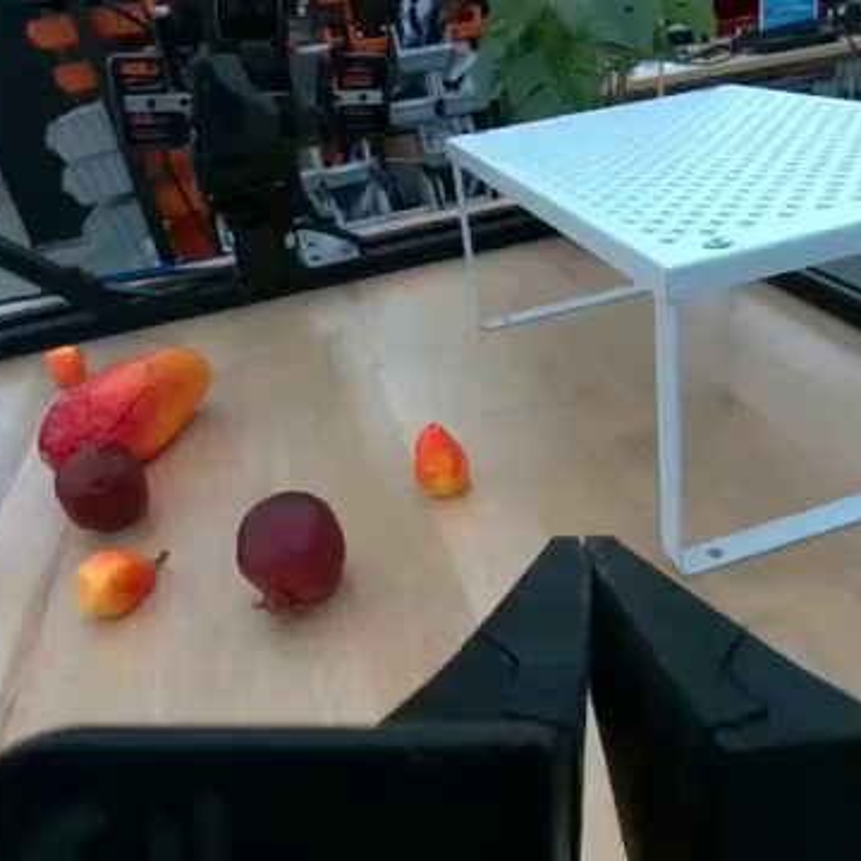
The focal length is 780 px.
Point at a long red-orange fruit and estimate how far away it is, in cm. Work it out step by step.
Location: (130, 407)
Endpoints: (40, 443), (205, 388)
Span in pixels = √((205 − 40)² + (443 − 388)²) = 174 px
Physical span ≈ 9.6 cm
Depth = focal length × physical span / span in pixels = 780 × 9.6 / 174 = 43.0 cm
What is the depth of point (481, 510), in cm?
36.7
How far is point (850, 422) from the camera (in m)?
0.389
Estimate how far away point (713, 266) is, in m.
0.258
